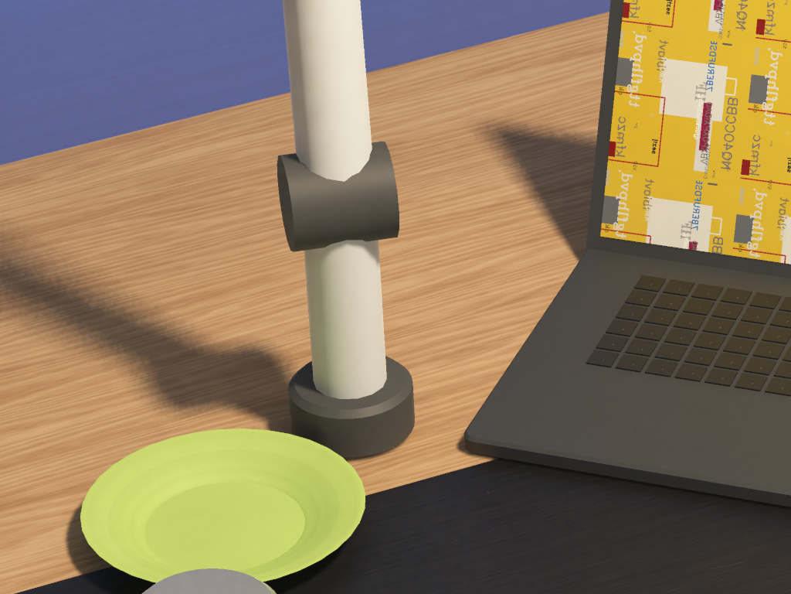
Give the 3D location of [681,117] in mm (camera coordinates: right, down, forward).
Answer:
(183, -114, 2343)

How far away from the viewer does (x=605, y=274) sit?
234.9 cm

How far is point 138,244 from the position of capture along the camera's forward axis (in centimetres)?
243.8

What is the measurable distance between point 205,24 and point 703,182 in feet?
1.353

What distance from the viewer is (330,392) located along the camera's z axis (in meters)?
2.194

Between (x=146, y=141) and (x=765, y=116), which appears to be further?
(x=146, y=141)

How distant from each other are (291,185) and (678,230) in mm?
339

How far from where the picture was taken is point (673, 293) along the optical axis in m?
2.322

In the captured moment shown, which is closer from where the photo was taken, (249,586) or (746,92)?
(249,586)

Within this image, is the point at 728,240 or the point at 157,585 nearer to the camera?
the point at 157,585

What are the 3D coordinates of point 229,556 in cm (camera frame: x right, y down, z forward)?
(-9.6, 14.9, 211.0)

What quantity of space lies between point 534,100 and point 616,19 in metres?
0.244

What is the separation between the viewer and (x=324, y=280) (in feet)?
7.068

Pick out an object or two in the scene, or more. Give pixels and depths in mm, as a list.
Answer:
- plate (223, 505): 2156 mm

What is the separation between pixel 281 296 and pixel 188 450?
0.686 ft

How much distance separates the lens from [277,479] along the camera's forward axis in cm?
217.2

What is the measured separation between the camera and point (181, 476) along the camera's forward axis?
217.7 cm

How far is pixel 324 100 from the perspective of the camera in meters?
2.100
